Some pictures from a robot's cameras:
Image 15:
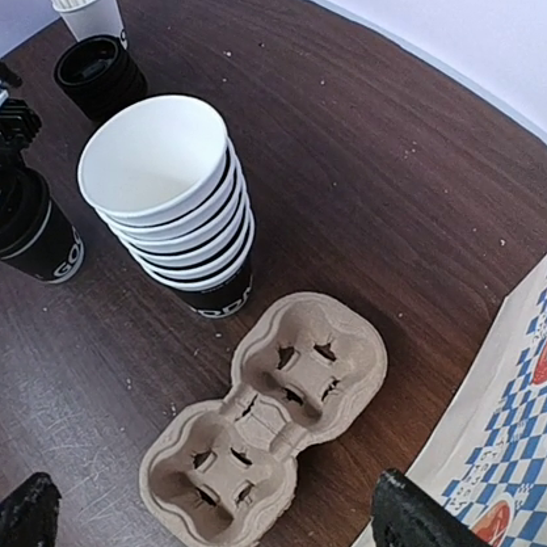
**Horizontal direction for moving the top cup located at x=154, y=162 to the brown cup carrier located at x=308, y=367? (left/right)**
right

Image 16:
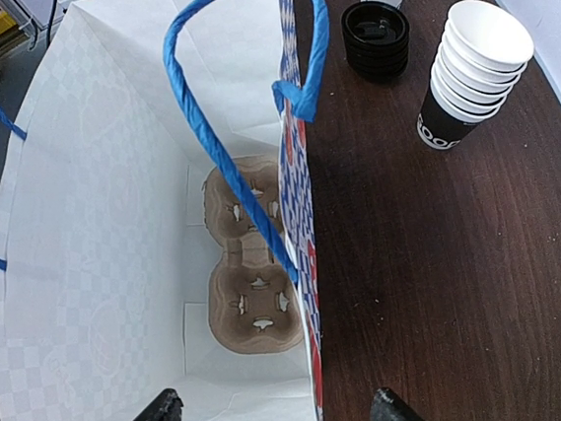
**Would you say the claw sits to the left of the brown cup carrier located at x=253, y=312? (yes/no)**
no

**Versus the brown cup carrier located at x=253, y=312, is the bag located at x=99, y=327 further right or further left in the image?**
left

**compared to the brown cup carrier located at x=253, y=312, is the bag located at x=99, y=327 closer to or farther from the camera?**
closer

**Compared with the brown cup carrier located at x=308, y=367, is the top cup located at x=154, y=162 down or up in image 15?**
up

